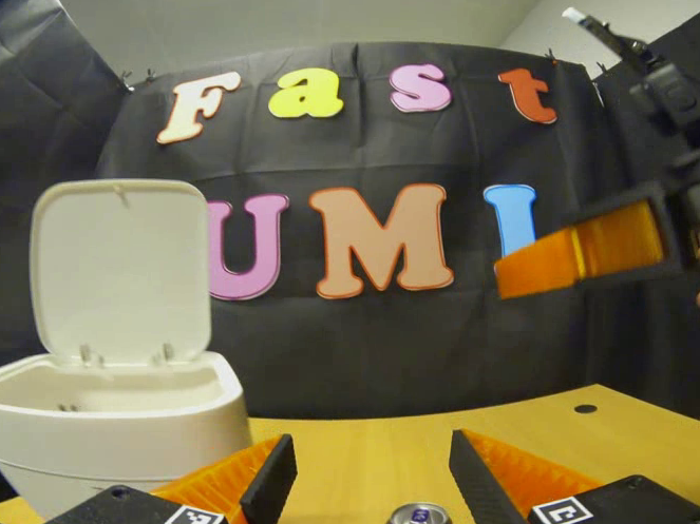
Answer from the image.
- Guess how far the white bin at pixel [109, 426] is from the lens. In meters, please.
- I'd say 0.123 meters.
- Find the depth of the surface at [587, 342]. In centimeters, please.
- The camera is 68.9 centimeters from the surface at [587, 342].
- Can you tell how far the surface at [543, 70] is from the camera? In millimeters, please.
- I'd estimate 807 millimeters.
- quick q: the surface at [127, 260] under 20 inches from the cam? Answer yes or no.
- yes
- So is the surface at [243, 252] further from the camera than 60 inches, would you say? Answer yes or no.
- no
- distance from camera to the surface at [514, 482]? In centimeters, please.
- The depth is 7.8 centimeters.
